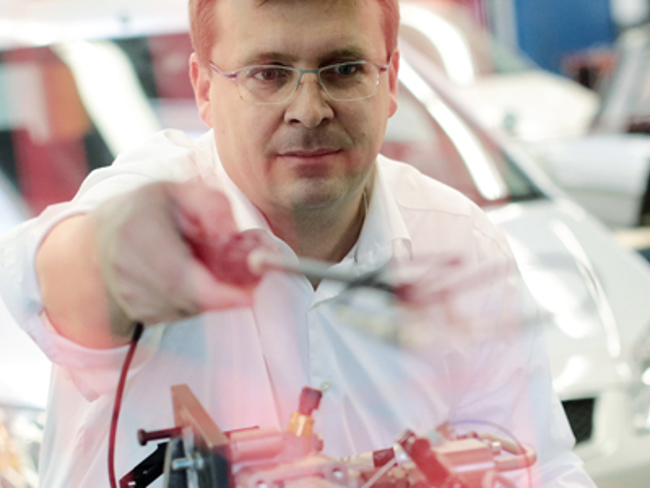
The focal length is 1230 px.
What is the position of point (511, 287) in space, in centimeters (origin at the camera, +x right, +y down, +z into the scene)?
(16, 4, 107)

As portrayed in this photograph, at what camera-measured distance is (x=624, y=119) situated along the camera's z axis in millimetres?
2530

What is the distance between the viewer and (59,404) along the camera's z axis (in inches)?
38.0

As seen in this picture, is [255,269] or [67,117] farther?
[67,117]

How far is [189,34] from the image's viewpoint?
1.05m

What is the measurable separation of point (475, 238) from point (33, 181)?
0.41 m

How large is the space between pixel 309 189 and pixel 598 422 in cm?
69

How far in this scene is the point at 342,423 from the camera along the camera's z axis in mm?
956

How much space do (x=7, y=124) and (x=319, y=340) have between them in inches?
18.3

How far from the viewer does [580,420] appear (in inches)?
53.5

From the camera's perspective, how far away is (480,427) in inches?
40.0

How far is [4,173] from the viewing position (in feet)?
4.01

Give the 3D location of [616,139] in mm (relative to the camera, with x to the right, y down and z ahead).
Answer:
(625, -225, 2587)

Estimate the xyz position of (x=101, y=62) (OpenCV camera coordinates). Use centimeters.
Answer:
(-21, -17, 116)

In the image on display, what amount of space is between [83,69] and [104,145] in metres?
0.18

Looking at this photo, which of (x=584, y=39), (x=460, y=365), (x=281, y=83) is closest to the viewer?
(x=281, y=83)

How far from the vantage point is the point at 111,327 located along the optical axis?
880 mm

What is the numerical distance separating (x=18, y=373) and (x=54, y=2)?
1.24ft

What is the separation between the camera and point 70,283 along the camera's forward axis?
874 mm

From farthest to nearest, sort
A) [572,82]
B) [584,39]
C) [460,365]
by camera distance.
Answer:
[572,82], [584,39], [460,365]

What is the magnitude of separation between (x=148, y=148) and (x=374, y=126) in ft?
0.57

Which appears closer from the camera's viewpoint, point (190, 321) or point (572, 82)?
point (190, 321)

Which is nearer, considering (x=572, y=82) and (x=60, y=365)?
(x=60, y=365)
